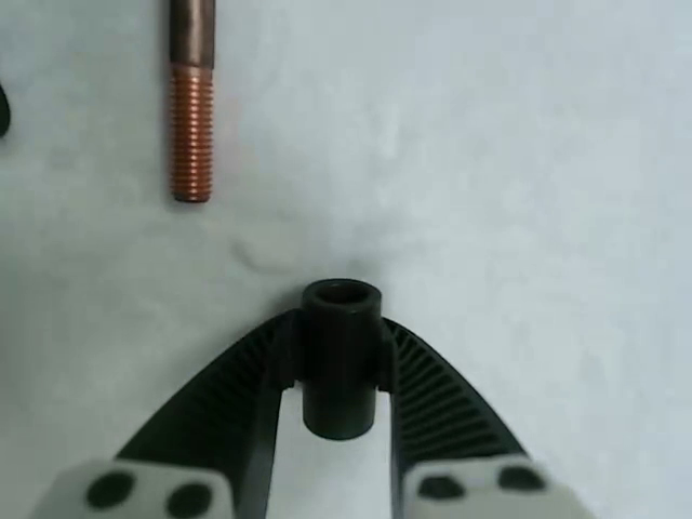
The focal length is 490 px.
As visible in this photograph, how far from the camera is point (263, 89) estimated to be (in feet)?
0.385

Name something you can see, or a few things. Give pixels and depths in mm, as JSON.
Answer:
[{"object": "sleeve", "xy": [341, 373], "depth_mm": 117}]

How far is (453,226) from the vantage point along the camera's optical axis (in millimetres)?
123

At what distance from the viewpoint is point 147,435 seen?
8.7 centimetres

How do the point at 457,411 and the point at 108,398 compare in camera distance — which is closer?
the point at 457,411

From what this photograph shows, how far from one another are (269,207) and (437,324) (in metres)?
0.053

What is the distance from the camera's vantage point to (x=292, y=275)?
0.124 m

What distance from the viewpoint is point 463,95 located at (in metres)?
0.118

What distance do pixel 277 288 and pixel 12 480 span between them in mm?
90

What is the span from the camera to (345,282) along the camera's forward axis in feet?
0.402

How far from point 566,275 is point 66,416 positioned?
13.5cm

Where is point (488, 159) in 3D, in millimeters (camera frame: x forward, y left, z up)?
(121, -33, 25)

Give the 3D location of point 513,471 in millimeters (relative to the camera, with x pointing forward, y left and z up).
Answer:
(77, -25, -33)

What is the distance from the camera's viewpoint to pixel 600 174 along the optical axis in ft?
0.400

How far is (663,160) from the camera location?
0.401ft

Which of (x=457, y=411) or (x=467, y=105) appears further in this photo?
(x=467, y=105)

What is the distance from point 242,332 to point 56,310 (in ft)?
0.155
